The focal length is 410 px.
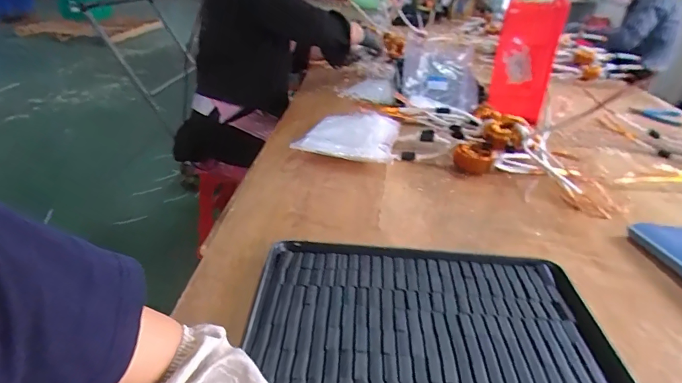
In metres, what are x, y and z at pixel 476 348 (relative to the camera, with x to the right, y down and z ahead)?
(0.144, 0.167, 0.436)

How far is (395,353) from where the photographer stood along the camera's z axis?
433 millimetres

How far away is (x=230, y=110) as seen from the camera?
1.333 m

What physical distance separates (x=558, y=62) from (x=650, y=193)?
0.884 metres

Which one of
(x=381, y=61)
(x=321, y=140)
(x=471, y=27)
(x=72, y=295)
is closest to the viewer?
(x=72, y=295)

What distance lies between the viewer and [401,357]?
1.408ft

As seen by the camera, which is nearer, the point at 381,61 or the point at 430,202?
the point at 430,202

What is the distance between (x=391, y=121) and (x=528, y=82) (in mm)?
443

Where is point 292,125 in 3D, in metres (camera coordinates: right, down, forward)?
(-0.118, -0.161, 1.005)

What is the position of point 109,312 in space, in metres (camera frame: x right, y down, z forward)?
(-0.155, 0.081, 0.275)

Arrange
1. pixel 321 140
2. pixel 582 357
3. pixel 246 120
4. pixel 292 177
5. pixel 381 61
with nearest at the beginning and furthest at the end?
pixel 582 357 → pixel 292 177 → pixel 321 140 → pixel 246 120 → pixel 381 61

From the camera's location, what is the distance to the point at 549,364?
43.1 centimetres

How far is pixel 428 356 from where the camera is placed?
42.3 cm

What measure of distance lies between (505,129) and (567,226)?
0.223 meters

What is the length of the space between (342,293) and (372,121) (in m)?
0.500

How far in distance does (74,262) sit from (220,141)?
1.185 meters

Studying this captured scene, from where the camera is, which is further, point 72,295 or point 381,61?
point 381,61

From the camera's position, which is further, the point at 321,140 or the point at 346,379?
the point at 321,140

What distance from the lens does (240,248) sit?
0.581 m

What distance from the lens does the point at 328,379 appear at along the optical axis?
400 mm

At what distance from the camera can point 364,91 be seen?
1.347 m

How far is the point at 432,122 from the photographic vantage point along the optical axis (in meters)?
0.956

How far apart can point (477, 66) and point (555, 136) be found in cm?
71.0
